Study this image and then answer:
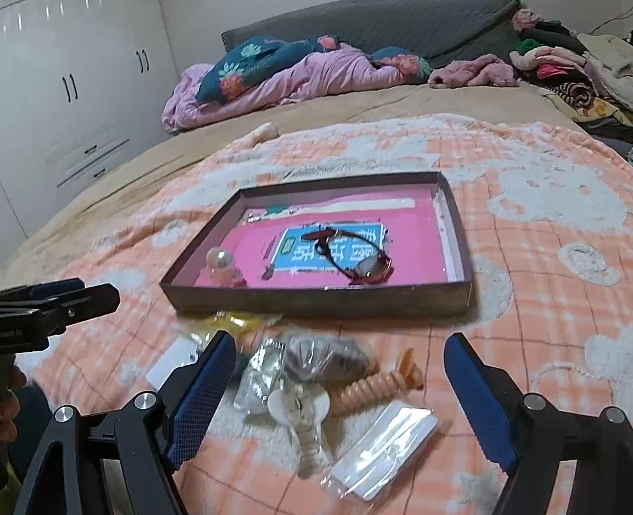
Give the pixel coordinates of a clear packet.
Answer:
(384, 452)

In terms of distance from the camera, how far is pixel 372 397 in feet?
0.661

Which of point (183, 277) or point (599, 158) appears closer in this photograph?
point (183, 277)

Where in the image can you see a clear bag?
(328,357)

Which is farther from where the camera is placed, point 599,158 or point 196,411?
point 599,158

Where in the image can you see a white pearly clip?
(304, 416)

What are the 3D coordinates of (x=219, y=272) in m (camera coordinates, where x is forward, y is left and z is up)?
(0.318, 0.101, -0.015)

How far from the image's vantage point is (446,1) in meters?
1.366

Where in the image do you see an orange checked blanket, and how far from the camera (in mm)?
(573, 303), 207 mm

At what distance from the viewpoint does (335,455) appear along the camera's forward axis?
18.3cm

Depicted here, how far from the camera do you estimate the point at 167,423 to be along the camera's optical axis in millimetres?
71

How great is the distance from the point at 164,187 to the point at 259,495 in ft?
2.459

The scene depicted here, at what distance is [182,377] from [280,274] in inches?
9.78

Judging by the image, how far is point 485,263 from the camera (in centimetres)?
28.0

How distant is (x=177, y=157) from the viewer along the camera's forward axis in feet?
3.478

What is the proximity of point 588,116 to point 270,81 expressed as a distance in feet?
5.279

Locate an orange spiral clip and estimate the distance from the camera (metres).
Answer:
(379, 385), 0.204 metres

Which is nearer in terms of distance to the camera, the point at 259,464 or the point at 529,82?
the point at 259,464

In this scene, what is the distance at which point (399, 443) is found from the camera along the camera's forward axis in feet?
0.543

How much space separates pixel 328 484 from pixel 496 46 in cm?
217.8

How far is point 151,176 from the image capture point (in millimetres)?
909

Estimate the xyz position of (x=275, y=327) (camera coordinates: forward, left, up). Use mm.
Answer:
(281, 38, -63)
